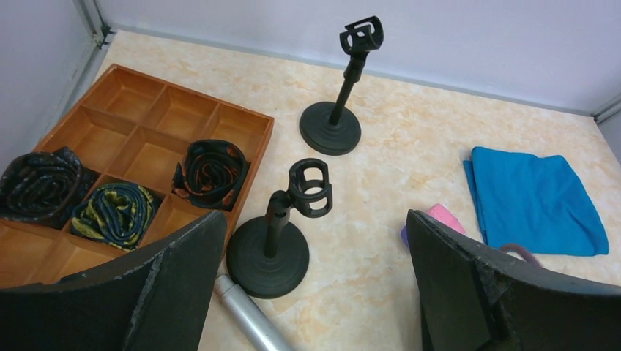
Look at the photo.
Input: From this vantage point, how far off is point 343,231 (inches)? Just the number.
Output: 19.1
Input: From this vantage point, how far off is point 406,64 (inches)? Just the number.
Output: 27.7
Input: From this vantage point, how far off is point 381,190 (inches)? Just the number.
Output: 21.2
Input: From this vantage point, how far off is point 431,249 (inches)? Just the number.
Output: 4.6
